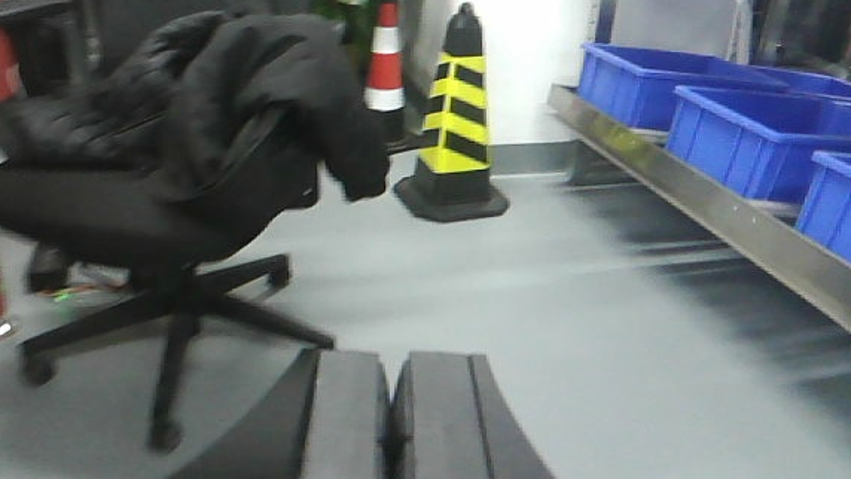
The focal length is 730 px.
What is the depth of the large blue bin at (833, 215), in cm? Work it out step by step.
True size ≈ 18.0 cm
Edges: (833, 153), (833, 250)
Size in the image = 250 − 153 = 97 px
Distance = focal length × true size / size in the image = 730 × 18.0 / 97 = 135.5 cm
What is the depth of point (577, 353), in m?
1.617
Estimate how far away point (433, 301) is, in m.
1.796
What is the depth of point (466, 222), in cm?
220.9
